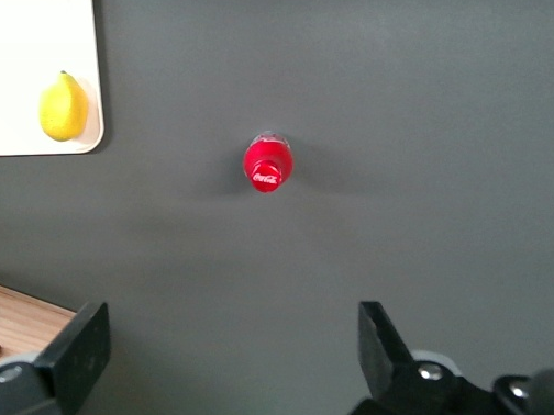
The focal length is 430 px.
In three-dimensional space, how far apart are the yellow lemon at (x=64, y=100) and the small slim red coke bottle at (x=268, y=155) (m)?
0.267
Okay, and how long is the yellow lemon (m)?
0.085
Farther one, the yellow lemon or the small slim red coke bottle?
yellow lemon
